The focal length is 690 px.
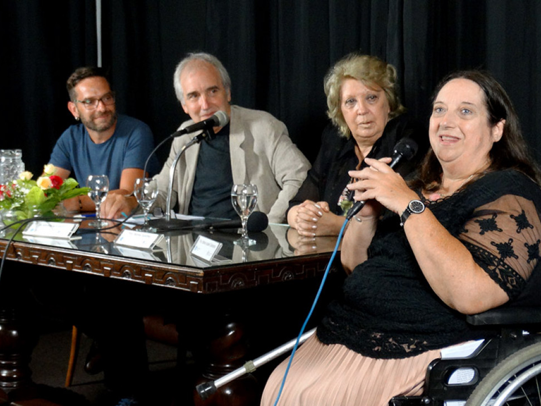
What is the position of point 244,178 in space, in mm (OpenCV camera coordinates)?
(-112, -106, 2971)

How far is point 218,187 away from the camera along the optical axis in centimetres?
312

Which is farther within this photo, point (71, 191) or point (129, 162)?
point (129, 162)

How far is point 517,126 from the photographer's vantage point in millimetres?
1724

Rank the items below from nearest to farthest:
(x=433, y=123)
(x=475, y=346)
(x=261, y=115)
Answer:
(x=475, y=346)
(x=433, y=123)
(x=261, y=115)

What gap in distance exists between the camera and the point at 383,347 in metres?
1.53

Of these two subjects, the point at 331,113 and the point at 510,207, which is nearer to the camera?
the point at 510,207

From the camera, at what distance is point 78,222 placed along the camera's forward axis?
2251mm

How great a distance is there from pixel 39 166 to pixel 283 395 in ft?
9.39

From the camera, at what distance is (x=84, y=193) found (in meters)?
2.48

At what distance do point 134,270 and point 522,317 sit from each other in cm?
89

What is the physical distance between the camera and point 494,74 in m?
2.52

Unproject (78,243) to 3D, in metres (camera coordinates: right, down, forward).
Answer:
(-0.55, 0.11, 1.97)

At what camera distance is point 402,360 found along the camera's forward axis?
1490 mm

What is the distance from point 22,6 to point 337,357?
3102mm

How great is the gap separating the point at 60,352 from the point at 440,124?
2540 millimetres

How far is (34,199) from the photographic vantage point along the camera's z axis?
7.69 feet

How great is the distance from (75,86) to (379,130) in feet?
5.34

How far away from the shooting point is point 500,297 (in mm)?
1447

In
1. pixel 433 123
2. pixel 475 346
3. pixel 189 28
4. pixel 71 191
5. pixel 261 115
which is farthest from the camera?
pixel 189 28

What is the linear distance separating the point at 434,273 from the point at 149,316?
1482 mm

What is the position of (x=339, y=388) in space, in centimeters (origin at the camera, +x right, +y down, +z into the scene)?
(15, 40, 149)

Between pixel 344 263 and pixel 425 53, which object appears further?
pixel 425 53
